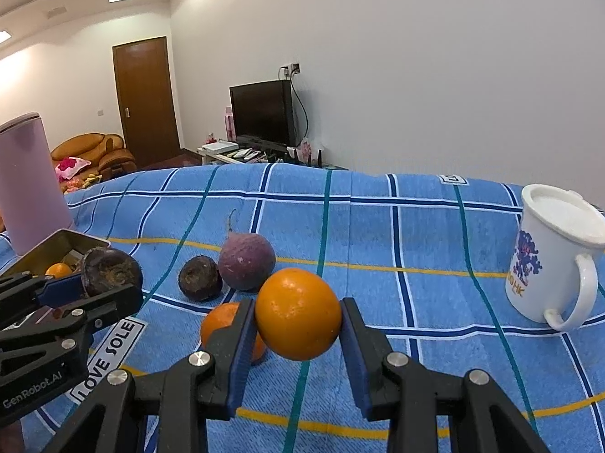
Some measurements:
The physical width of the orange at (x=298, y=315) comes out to 3 centimetres.
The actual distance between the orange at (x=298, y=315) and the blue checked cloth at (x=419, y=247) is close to 21 centimetres.
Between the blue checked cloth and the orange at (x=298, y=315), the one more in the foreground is the orange.
